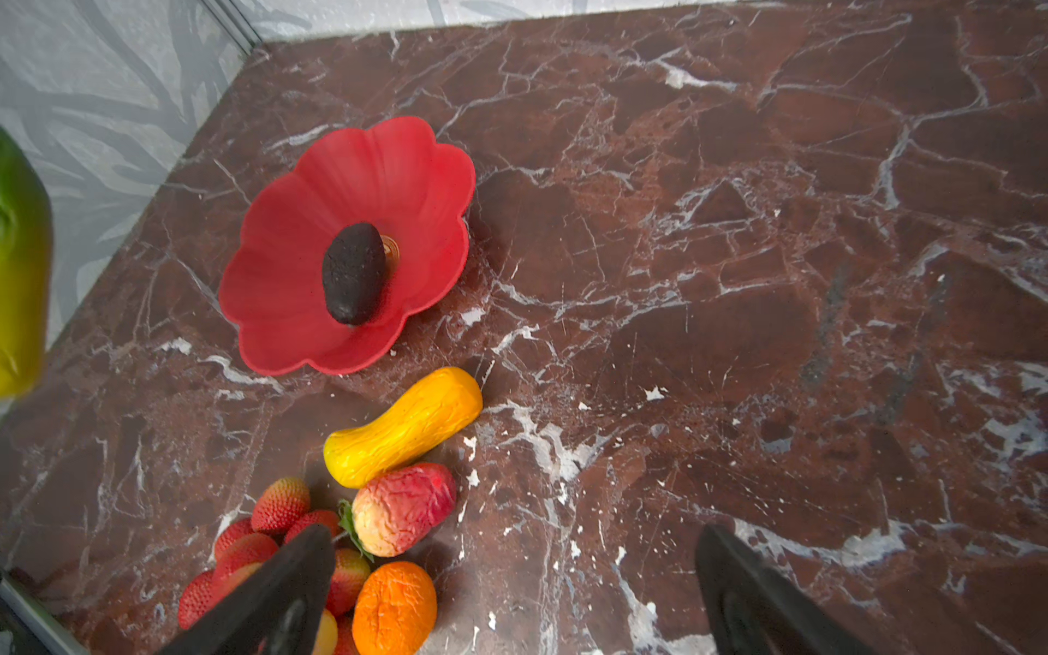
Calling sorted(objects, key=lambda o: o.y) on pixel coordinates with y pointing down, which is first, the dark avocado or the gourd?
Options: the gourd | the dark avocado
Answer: the dark avocado
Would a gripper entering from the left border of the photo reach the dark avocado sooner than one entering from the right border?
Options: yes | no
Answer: yes
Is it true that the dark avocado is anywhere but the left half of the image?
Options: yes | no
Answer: no
